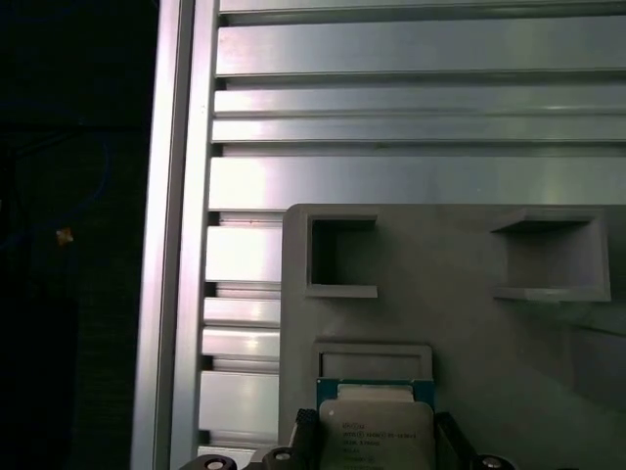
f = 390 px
### Looking at this photo, what's the depth of the cpu in centimetres?
about 12.1 cm

### The surface at x=308, y=128 — depth in centimetres?
about 21.6 cm

